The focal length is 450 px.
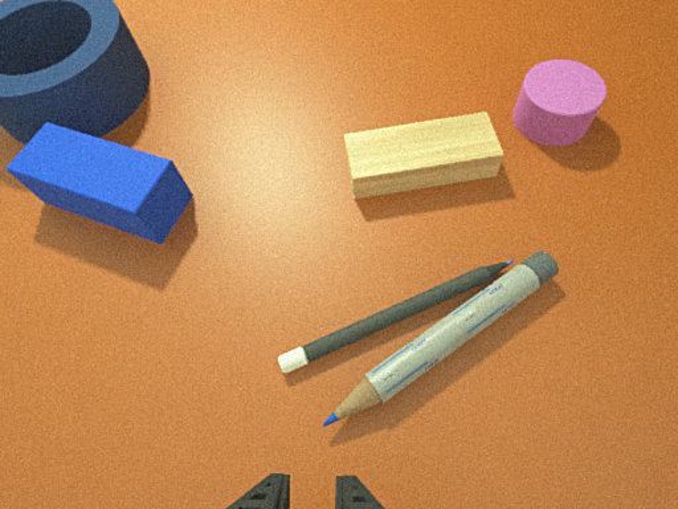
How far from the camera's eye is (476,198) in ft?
0.910

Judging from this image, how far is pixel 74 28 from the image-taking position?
0.342 metres

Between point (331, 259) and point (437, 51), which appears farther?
point (437, 51)

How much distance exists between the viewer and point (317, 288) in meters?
0.257

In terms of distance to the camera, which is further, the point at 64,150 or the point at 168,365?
the point at 64,150

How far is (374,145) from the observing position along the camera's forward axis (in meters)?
0.275

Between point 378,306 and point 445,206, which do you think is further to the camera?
point 445,206

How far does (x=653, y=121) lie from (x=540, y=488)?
241 millimetres

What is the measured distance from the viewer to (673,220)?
261 mm

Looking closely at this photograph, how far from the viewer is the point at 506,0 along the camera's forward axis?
1.186 ft

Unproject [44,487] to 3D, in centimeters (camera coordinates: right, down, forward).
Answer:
(-14.2, 11.2, 21.9)

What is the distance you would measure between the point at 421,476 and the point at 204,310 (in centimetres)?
14.2

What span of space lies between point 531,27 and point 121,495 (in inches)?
15.83

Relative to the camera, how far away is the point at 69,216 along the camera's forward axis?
11.53 inches

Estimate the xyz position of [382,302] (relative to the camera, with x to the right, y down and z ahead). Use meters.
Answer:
(0.024, 0.027, 0.250)

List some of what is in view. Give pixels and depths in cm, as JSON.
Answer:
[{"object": "box", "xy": [103, 182], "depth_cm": 25.7}, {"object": "pen", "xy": [388, 317], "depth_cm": 23.7}, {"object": "block", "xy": [423, 155], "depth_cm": 26.9}, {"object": "marker", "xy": [448, 334], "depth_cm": 22.3}, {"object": "cylinder", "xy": [558, 102], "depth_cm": 27.2}]

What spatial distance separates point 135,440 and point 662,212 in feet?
1.032

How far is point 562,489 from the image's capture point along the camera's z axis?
0.203 meters
